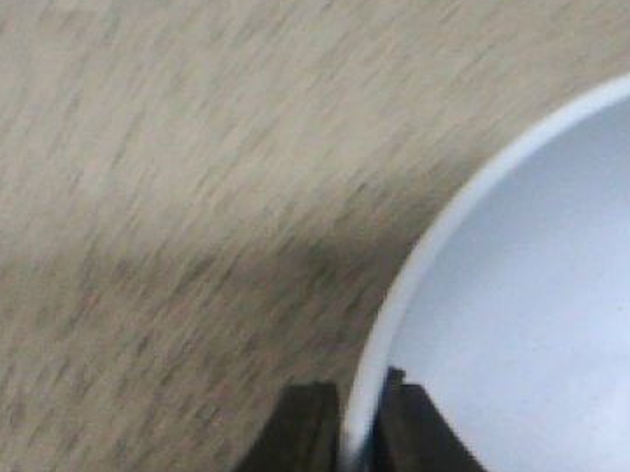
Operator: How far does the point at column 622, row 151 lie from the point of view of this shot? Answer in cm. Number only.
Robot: 14.0
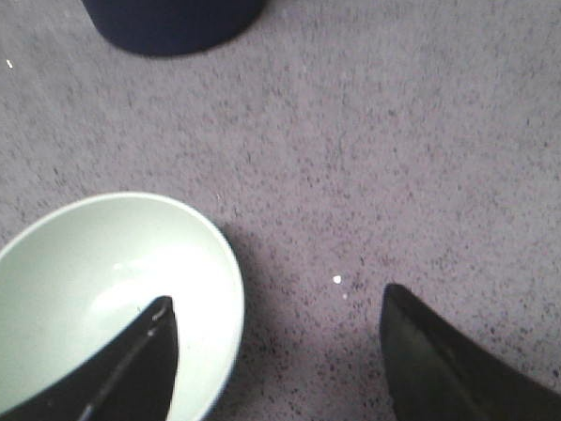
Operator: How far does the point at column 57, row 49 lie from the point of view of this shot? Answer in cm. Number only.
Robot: 39.3
